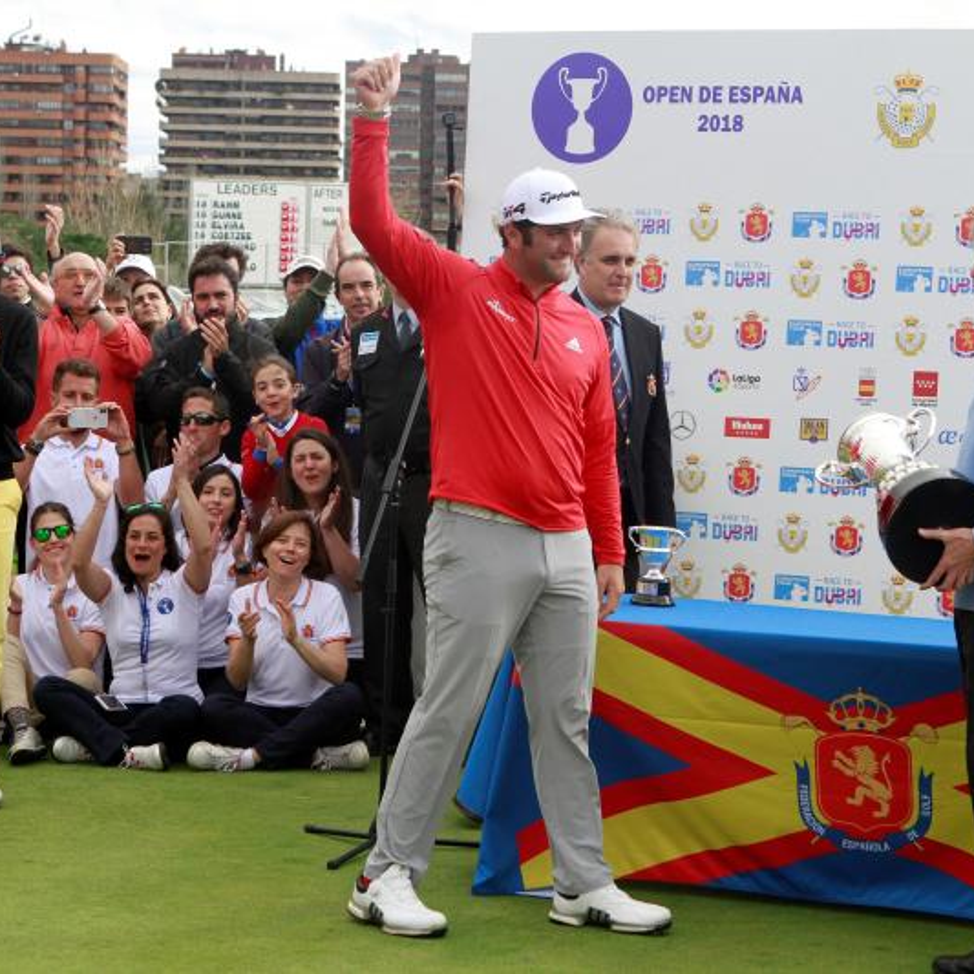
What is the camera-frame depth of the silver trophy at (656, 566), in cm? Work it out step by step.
Edges: (656, 525), (656, 606)
True size parallel to the image plane ≈ 22.3 cm
Size in pixels = 606 - 525 = 81 px
Focal length ≈ 1840 px
Distance = focal length × true size / size in pixels = 1840 × 22.3 / 81 = 506.6 cm
